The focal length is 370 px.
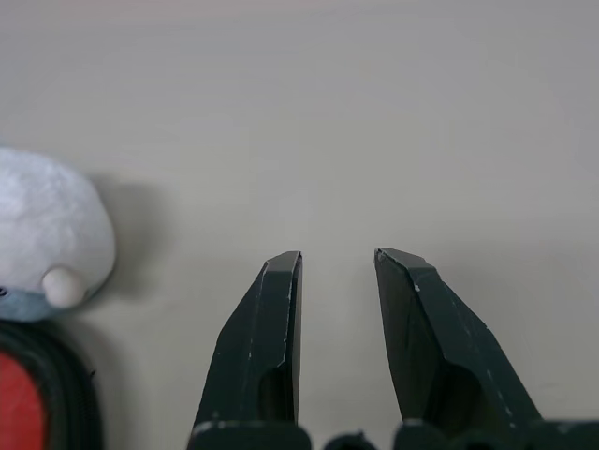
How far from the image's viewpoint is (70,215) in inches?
6.60

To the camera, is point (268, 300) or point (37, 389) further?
point (37, 389)

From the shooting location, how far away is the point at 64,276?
0.502 feet

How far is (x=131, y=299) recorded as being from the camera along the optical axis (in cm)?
16.4

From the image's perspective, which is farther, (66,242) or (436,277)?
(66,242)

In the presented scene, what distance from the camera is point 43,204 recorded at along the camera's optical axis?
0.162m

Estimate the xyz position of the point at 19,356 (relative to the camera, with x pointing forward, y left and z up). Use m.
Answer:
(0.149, 0.113, -0.054)

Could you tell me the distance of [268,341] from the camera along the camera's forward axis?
0.063 m

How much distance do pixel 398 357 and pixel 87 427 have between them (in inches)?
5.03

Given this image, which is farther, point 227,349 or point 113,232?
point 113,232

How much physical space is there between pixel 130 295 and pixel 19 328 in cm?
4.6

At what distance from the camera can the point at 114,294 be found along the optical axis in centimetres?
16.6

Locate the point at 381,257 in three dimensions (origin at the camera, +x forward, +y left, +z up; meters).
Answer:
(0.096, -0.022, -0.008)

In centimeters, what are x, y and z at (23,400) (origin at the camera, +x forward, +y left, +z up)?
(14.2, 10.6, -6.9)

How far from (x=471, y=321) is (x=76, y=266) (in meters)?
0.158

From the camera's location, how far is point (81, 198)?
0.569 ft

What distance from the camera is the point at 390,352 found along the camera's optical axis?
85mm

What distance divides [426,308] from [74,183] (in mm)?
171

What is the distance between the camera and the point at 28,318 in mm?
156
